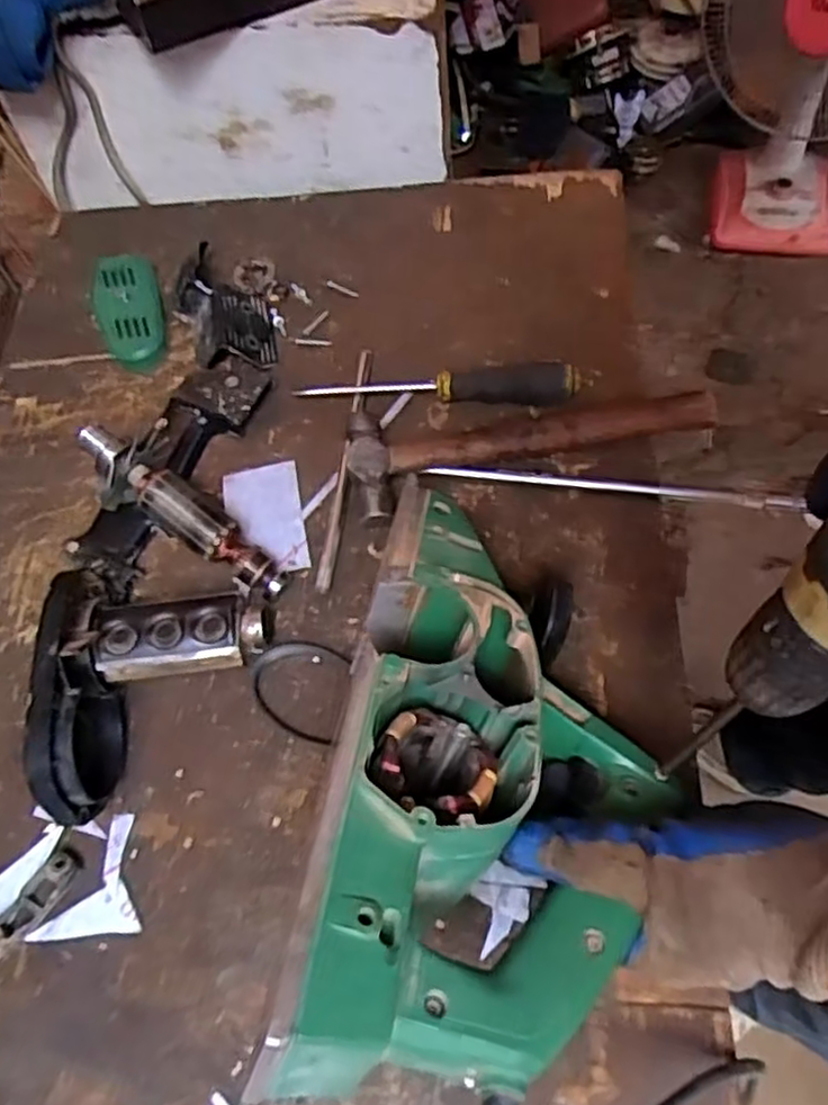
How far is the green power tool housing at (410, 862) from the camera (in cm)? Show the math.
Endpoints: (411, 484), (253, 1104)
Actual size ≈ 29.1 cm
Apparent size = √((411 - 253)² + (1104 - 484)²) = 640 px
Focal length ≈ 800 px
Depth = focal length × actual size / apparent size = 800 × 29.1 / 640 = 36.4 cm
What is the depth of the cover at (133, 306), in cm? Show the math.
Endpoints: (120, 255), (141, 370)
Actual size ≈ 8.9 cm
Apparent size = √((141 - 120)² + (370 - 255)²) = 117 px
Depth = focal length × actual size / apparent size = 800 × 8.9 / 117 = 60.9 cm
